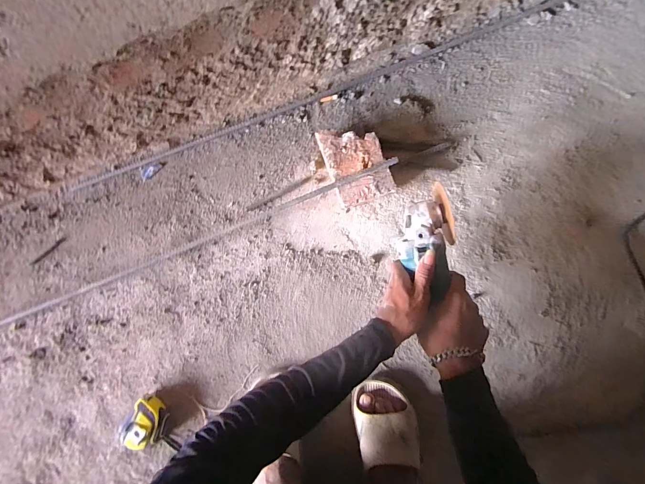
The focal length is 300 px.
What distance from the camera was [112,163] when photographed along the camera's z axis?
60.7 centimetres

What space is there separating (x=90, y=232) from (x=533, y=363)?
86.8 cm

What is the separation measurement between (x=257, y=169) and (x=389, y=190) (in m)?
0.263

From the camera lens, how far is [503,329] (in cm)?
53.2

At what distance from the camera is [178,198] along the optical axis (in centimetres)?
60.2

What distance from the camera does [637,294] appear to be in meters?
0.516

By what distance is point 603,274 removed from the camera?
52.8 cm

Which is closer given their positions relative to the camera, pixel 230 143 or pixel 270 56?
pixel 270 56

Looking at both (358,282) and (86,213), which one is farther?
(86,213)

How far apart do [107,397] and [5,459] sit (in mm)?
238

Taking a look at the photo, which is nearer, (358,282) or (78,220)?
(358,282)

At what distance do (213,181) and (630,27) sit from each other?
2.891 ft

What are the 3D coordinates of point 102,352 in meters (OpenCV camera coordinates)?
(-0.420, 0.212, 0.576)

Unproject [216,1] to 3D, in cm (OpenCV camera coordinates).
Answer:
(-13.2, -29.9, 37.4)

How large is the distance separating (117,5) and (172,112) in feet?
0.720

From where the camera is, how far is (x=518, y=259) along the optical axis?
1.789ft

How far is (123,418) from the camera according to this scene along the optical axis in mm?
567

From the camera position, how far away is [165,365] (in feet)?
1.847

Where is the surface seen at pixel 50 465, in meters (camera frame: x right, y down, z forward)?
(-0.519, 0.425, 0.574)

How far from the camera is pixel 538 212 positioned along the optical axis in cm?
55.2

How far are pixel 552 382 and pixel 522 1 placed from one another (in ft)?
2.396
